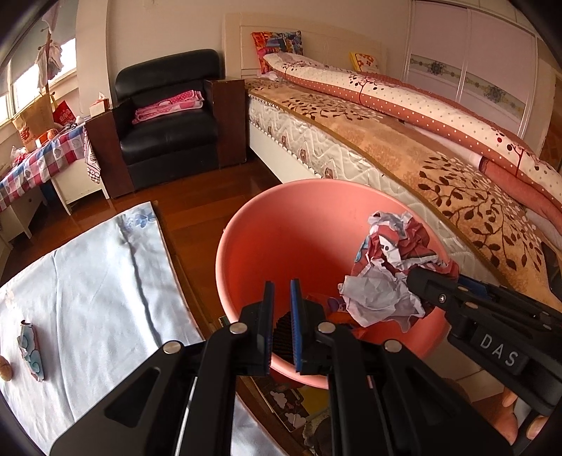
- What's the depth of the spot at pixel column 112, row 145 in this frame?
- 813 millimeters
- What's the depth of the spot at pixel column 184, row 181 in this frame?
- 1165 millimeters
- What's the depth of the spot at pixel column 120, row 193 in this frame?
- 1027 millimeters
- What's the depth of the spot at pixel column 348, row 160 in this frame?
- 553 millimeters
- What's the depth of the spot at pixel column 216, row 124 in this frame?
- 1046 millimeters
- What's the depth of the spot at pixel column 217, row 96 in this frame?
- 938 millimeters
